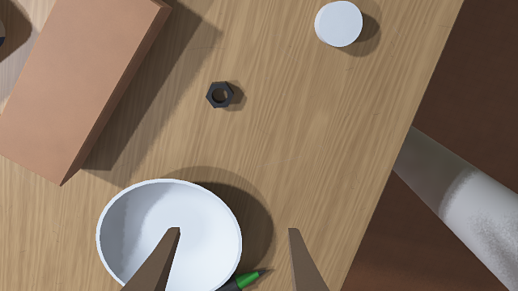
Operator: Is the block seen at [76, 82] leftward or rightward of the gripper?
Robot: Left.
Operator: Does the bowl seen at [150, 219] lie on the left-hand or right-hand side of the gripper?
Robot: Left.
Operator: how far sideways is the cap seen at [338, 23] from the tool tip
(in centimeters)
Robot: 6.6 centimeters to the right.
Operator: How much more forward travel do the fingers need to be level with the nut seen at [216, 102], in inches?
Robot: 6.5 inches.
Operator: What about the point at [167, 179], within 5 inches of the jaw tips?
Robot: No.
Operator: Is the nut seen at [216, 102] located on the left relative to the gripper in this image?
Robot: Yes.
